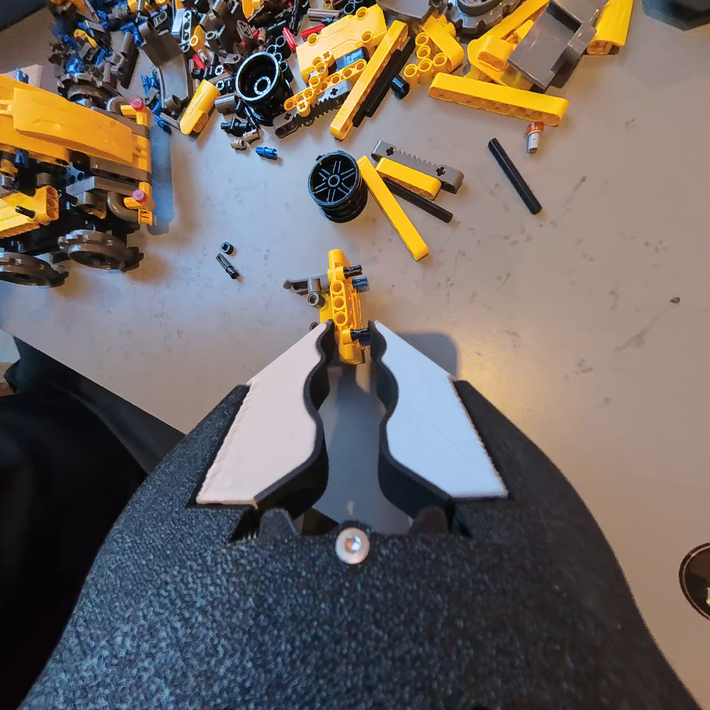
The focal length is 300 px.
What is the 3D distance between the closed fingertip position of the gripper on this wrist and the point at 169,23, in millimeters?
284

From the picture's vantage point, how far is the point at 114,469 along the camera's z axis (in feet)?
1.03

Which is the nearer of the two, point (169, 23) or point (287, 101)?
point (287, 101)

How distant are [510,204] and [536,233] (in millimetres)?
21

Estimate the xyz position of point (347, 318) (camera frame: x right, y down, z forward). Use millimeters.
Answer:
(-4, -18, 145)

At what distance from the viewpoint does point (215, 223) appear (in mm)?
210

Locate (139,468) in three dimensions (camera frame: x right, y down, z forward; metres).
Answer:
(-0.234, 0.123, 0.323)

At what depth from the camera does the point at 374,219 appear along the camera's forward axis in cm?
17.8

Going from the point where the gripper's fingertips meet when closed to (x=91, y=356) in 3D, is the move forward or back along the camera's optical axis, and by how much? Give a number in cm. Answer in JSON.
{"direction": "forward", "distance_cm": 8.3}

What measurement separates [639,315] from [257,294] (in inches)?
8.15

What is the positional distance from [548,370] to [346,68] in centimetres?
20.9

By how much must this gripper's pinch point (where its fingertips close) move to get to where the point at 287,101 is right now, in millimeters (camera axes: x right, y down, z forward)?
(-43, -148, 37)

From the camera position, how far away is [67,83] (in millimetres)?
204

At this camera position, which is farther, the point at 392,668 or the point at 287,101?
the point at 287,101

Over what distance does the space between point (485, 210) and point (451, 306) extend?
0.05m

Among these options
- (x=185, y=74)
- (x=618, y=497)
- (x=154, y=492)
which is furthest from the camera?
(x=185, y=74)

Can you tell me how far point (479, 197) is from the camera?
16.2 cm

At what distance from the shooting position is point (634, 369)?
13.8 centimetres

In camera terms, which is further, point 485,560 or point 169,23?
point 169,23

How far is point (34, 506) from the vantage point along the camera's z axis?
257mm

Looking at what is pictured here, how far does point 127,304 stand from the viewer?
22.8 cm

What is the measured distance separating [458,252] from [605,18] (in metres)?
0.12

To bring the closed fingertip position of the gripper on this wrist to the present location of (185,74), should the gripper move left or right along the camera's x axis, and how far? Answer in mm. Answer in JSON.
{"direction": "left", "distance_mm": 120}

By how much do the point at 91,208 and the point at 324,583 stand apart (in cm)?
26.1

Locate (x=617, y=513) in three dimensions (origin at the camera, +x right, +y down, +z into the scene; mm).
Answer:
(121, 73, 137)

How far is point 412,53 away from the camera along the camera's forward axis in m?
0.18

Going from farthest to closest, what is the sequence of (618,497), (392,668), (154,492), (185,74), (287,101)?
(185,74) → (287,101) → (618,497) → (154,492) → (392,668)
